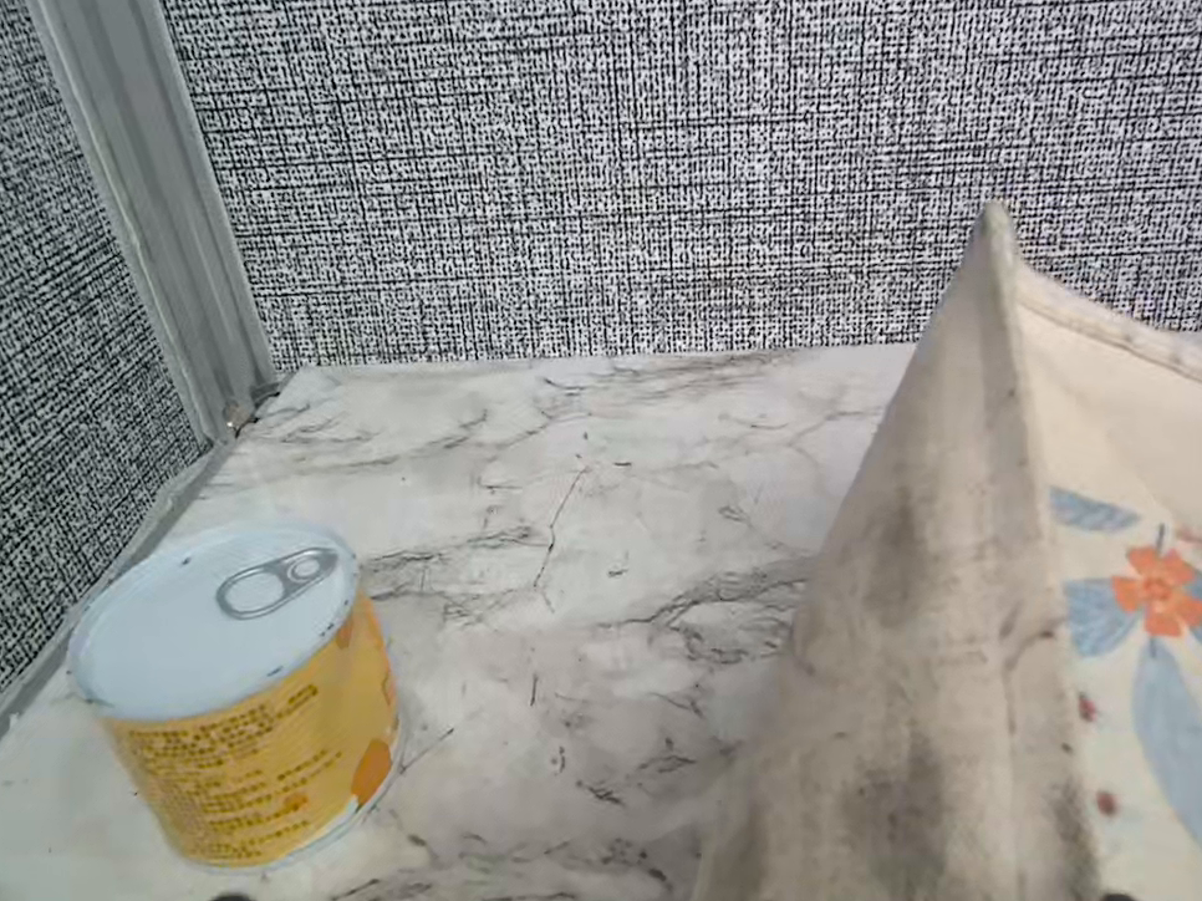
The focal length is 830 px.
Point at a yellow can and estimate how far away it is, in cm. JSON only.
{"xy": [240, 697], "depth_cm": 20.2}
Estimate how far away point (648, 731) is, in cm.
26.2
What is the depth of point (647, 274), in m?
0.483
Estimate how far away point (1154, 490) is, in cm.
17.9
